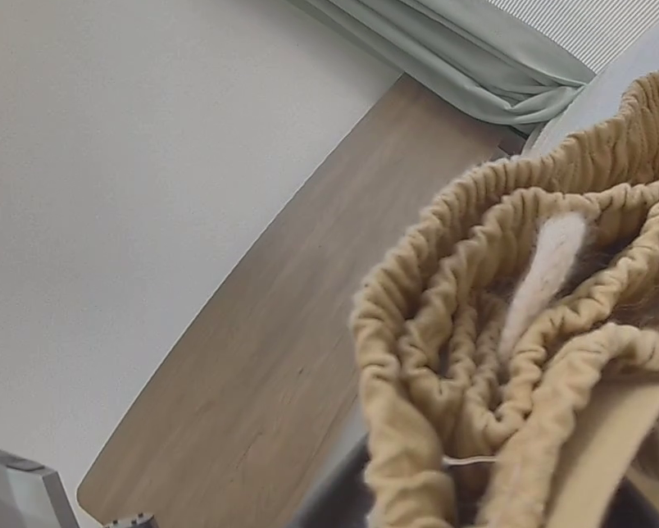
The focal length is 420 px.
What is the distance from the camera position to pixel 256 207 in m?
1.14

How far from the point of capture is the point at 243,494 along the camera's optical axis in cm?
88.1

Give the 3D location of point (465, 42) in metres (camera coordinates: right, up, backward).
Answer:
(0.370, 0.638, -1.074)

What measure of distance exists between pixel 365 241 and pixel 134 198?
598 millimetres

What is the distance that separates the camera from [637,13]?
0.80 metres

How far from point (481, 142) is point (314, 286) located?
682 mm

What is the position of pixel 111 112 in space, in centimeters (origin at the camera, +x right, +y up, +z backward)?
(-64.4, 39.1, -116.7)

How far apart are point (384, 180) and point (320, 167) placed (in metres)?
0.18

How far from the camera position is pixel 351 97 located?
1.28 meters

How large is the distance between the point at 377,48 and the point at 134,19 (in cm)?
82.6

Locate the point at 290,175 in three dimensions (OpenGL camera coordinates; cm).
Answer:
(-11.1, 23.5, -117.7)

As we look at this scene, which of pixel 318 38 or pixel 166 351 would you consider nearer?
pixel 166 351

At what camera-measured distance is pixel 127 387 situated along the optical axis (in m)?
0.94

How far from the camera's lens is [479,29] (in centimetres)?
102.1

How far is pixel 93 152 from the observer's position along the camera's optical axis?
3.687 ft

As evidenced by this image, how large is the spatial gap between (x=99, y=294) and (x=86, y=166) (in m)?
0.35

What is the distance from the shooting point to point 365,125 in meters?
1.20

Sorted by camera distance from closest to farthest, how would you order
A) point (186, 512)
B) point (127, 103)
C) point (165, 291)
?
point (186, 512), point (165, 291), point (127, 103)

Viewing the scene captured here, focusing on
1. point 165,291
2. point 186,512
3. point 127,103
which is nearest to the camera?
point 186,512

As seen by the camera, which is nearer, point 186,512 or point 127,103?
point 186,512

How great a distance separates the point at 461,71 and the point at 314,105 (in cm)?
46.1

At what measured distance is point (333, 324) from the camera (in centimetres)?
101.2
